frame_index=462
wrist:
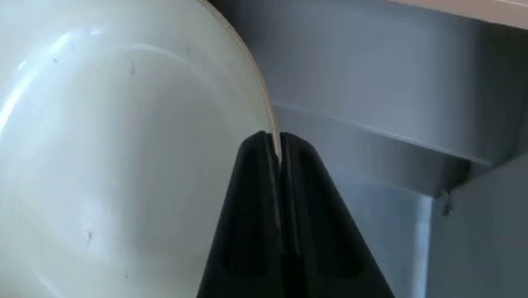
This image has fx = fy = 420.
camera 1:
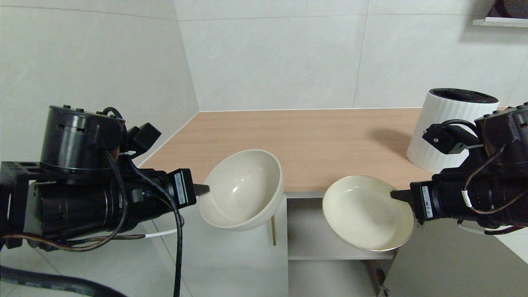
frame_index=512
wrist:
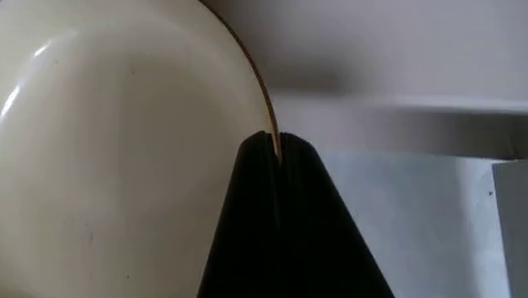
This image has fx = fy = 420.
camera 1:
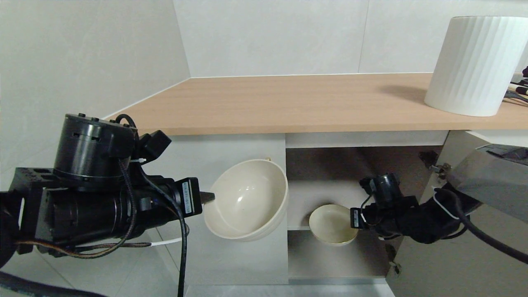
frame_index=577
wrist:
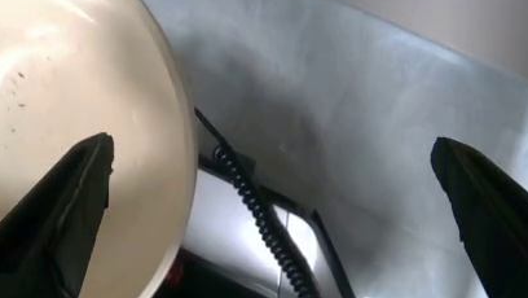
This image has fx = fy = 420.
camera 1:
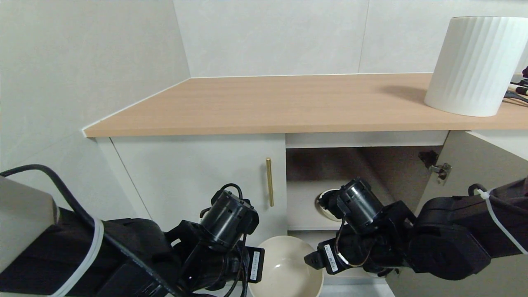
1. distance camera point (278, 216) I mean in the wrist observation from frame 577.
17.4 inches
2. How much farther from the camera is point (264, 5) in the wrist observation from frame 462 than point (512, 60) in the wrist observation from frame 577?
3.7 inches
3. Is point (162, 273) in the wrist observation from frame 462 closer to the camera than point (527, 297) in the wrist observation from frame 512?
yep
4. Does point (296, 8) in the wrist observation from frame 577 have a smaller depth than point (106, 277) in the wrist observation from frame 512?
nope
